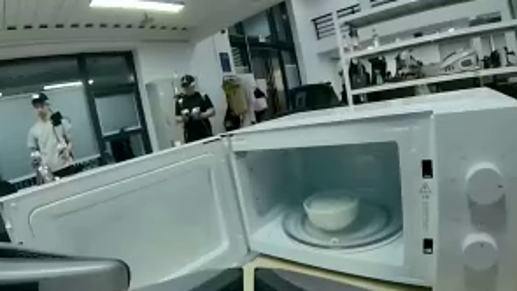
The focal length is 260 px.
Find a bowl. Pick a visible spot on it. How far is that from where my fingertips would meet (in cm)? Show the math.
Where the fingertips would meet: pixel (235, 265), depth: about 10.7 cm
Bowl: pixel (330, 212), depth: about 44.3 cm
Forward = object depth - fingertip depth = 44.3 - 10.7 = 33.6 cm
Right of the fingertips: about 14.4 cm
Down from the fingertips: about 7.3 cm
Total distance = sqrt(forward^2 + right^2 + down^2) = sqrt(33.6^2 + 14.4^2 + 7.3^2) = 37.3 cm
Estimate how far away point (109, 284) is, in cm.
12.3
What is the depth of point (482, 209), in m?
0.215
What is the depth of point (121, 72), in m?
4.301
